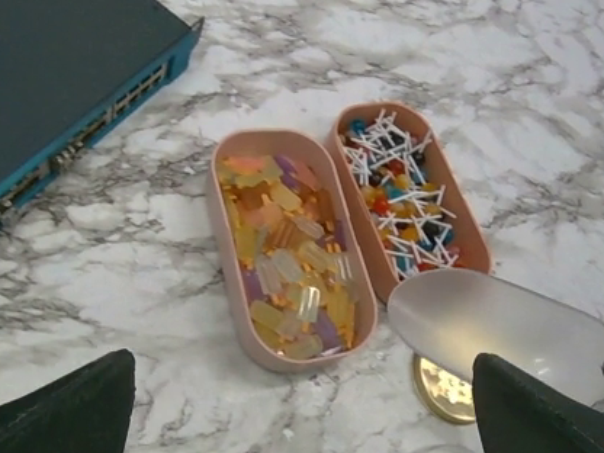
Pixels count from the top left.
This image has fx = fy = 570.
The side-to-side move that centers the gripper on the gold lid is 102 mm right.
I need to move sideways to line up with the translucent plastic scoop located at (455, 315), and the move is 71 mm right.
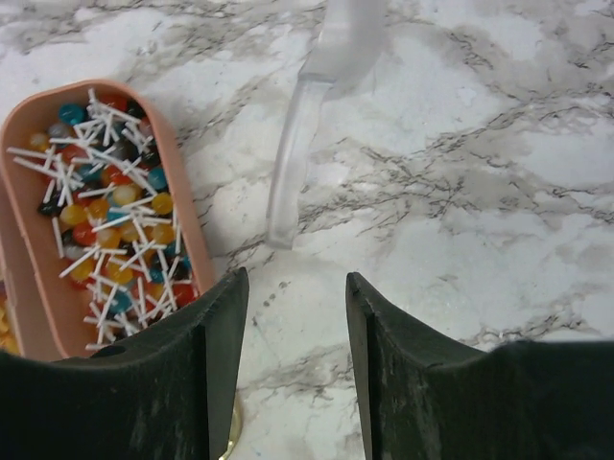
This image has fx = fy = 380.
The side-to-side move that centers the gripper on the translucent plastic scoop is 34 mm right.
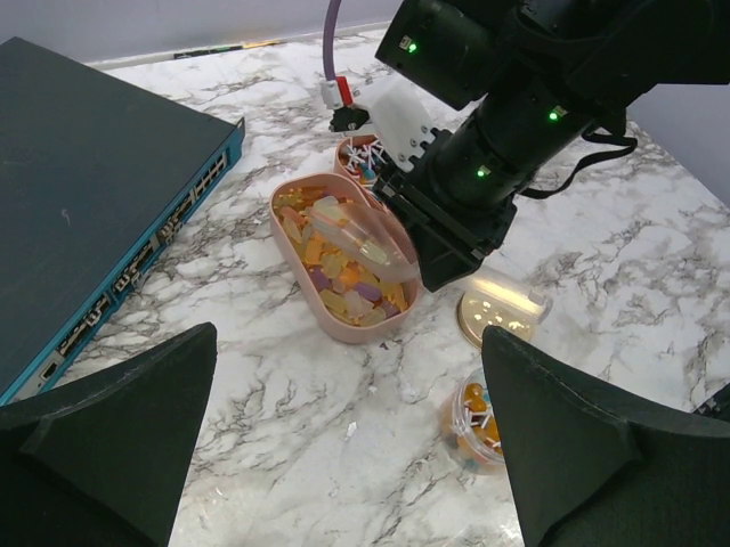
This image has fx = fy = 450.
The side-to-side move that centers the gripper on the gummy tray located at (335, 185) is 29 mm left.
